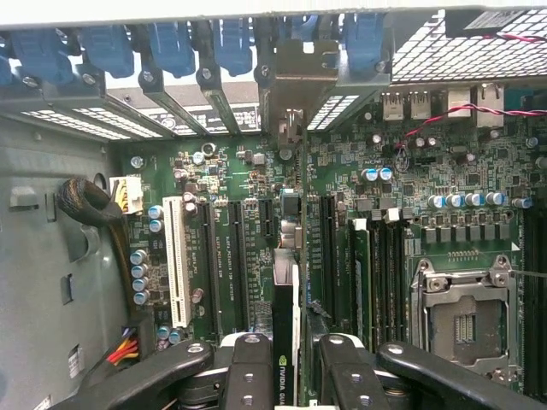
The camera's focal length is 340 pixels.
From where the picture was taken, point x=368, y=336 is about 0.226 m away.
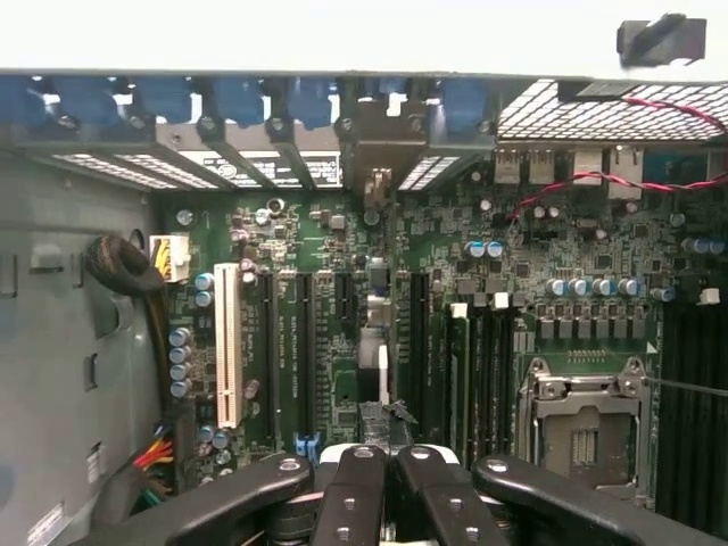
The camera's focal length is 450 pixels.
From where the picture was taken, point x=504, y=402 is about 0.247 m away.
